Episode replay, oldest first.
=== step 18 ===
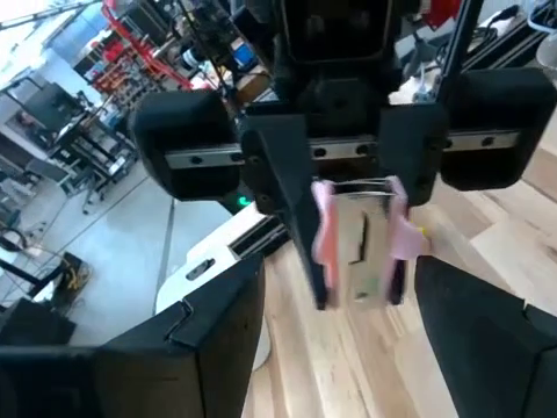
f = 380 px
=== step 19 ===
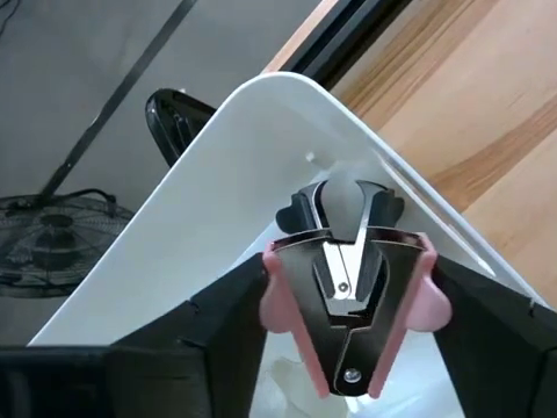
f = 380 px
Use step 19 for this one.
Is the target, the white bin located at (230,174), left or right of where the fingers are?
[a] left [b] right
[a]
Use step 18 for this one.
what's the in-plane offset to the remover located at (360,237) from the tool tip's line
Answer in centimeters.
Right 0.3 centimeters; up 1.1 centimeters.
